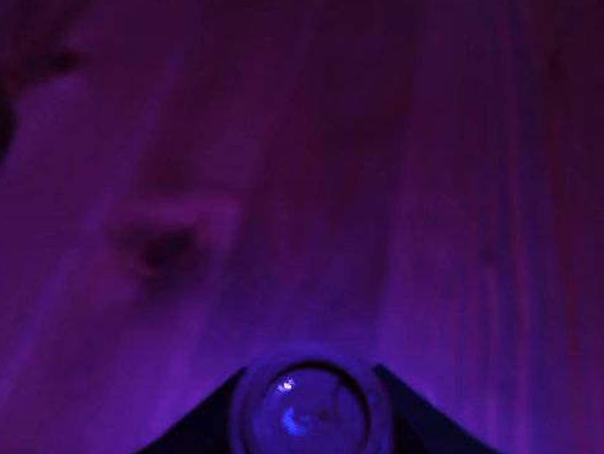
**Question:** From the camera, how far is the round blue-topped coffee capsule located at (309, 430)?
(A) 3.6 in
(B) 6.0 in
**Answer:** A

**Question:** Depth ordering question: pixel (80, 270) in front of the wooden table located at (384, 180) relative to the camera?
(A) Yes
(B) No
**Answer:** A

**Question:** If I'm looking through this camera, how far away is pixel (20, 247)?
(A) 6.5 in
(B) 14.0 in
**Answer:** A

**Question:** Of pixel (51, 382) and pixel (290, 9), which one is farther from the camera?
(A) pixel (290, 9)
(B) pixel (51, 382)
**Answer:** A

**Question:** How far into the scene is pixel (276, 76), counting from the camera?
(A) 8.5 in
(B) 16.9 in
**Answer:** A

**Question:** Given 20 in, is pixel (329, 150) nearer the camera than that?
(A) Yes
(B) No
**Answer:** A

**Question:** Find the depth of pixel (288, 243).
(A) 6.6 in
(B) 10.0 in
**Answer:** A

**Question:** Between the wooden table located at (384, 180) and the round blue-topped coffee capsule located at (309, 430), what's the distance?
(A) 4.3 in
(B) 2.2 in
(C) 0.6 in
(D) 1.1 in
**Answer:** A

